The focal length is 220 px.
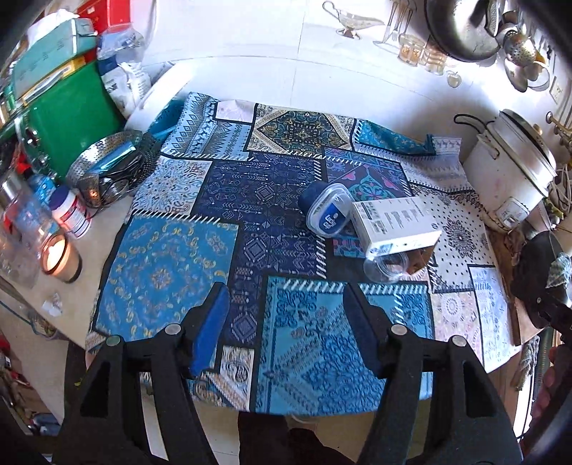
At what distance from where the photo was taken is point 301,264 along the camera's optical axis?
0.956 ft

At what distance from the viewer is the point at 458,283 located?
0.978ft

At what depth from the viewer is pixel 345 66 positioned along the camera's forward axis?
36.4 centimetres

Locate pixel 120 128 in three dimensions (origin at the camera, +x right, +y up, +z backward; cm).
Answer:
(-36.4, 22.3, -34.0)

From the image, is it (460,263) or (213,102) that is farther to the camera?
(213,102)

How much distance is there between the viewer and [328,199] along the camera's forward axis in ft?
0.883

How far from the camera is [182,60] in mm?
350

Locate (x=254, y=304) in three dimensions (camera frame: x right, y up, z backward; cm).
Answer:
(-3.9, -8.9, -25.4)

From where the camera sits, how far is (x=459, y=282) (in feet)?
0.981

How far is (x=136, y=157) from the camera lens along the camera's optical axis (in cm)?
30.0

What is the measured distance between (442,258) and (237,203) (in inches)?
14.68

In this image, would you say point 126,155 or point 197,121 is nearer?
point 126,155

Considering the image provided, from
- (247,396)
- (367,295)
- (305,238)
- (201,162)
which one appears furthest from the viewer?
(201,162)

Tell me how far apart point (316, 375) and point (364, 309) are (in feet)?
0.588

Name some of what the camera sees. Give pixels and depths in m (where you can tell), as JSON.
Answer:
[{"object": "patterned blue cloth", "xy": [154, 272], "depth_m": 0.256}, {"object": "blue-labelled tub", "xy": [329, 215], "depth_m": 0.284}, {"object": "green tin", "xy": [72, 114]}, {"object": "lit candle", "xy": [59, 254]}]

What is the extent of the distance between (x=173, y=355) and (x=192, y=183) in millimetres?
340

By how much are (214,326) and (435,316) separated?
32.4cm

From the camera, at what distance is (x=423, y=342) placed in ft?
0.225
